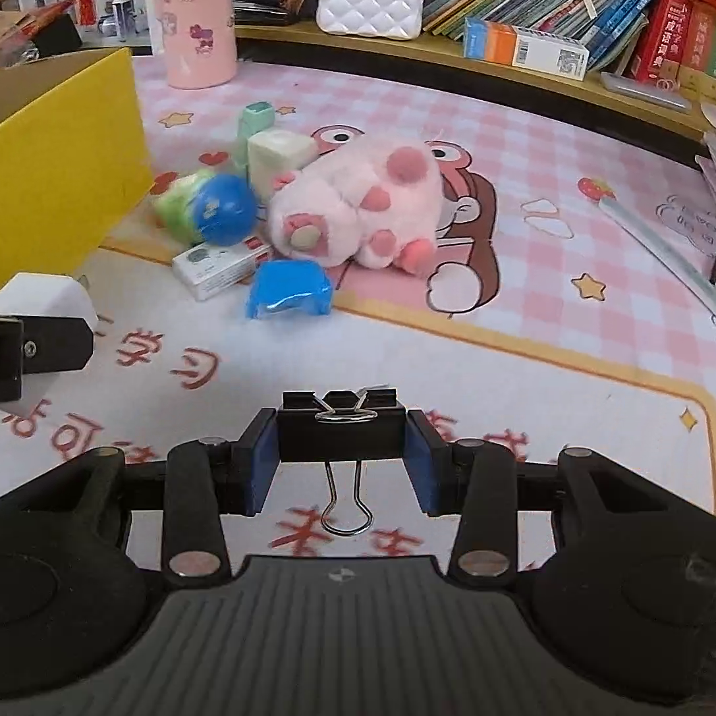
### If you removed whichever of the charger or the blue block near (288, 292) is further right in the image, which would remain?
the charger

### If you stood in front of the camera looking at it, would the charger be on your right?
yes

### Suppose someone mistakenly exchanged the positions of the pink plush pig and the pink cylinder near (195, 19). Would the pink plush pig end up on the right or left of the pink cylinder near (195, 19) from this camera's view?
left

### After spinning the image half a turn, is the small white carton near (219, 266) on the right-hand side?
yes

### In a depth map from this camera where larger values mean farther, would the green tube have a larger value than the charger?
yes

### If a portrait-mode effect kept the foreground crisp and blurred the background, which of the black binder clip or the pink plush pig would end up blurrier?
the pink plush pig

